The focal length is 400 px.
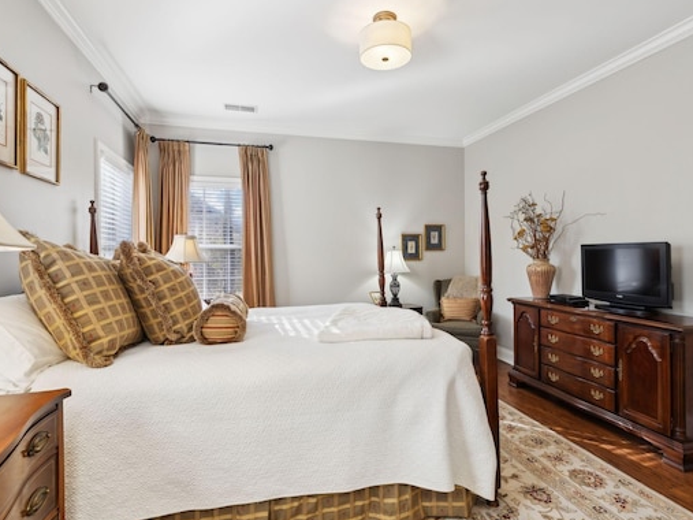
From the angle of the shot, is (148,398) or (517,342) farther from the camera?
(517,342)

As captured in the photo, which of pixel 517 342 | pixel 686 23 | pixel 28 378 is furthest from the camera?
pixel 517 342

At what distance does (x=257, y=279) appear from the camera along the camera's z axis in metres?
4.44

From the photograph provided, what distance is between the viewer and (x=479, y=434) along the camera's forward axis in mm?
1713

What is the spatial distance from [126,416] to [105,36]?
8.54 ft

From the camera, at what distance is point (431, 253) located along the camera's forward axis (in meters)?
5.11

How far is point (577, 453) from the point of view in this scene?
2.42m

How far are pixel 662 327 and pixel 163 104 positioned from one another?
4.49 meters

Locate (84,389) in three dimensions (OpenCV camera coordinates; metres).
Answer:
(-0.91, 0.45, 1.41)

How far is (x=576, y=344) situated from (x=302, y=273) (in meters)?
2.86

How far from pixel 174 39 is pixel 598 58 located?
3.18 meters

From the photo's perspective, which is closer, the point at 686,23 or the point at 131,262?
the point at 131,262

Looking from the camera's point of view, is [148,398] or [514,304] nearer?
[148,398]

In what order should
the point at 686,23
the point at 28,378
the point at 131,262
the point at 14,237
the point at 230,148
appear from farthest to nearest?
the point at 230,148 → the point at 686,23 → the point at 131,262 → the point at 28,378 → the point at 14,237

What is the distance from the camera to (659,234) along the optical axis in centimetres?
281

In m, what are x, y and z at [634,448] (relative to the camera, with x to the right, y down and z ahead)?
(1.83, 1.19, 2.49)

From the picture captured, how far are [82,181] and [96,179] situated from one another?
9.5 inches

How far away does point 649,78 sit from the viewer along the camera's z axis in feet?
9.33

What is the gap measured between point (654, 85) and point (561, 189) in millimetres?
1074

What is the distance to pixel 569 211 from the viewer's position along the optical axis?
359 cm

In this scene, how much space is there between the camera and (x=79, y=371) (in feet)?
4.86

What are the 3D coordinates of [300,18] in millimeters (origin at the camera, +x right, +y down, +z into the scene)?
(-292, -1534, 2490)

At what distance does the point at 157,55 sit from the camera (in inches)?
118
